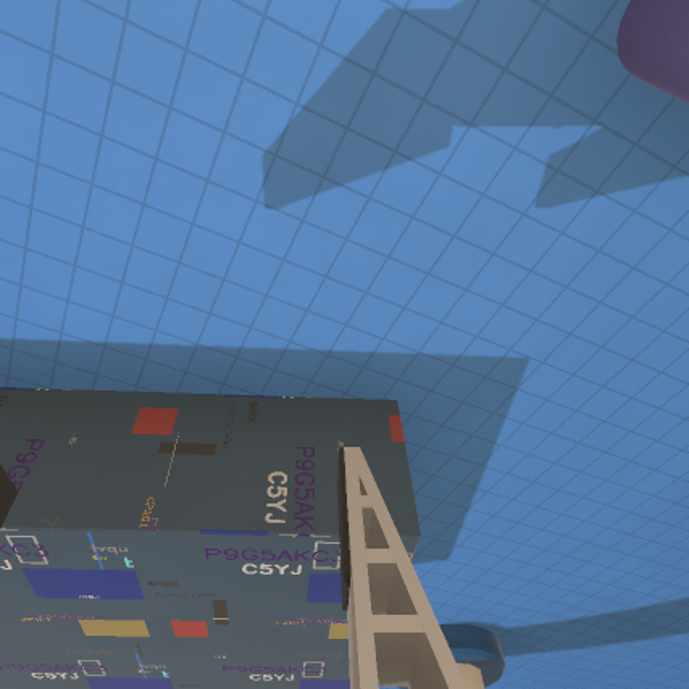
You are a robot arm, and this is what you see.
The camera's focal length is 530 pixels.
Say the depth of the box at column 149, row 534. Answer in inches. I'd estimate 7.3 inches.
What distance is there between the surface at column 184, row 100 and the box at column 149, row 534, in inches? Just about 5.7 inches.
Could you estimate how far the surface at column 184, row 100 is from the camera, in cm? Close to 16.0 centimeters.
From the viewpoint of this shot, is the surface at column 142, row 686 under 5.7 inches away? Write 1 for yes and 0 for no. 0
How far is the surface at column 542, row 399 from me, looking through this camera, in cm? Roughly 25.1 centimeters from the viewpoint.
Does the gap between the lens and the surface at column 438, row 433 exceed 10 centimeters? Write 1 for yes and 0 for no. 1
